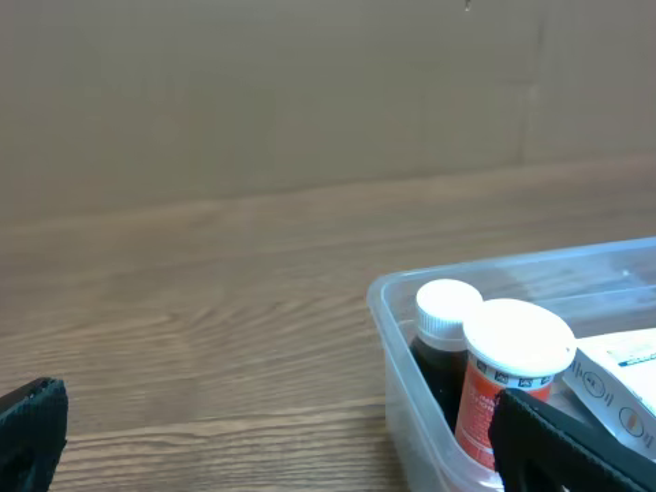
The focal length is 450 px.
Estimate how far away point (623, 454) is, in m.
0.065
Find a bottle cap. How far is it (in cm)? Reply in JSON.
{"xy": [447, 298], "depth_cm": 20.4}
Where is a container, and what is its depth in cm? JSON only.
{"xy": [623, 286], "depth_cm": 27.1}
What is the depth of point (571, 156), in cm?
63.4
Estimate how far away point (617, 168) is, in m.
0.587
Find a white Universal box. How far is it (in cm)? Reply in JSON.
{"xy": [638, 375], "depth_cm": 24.2}
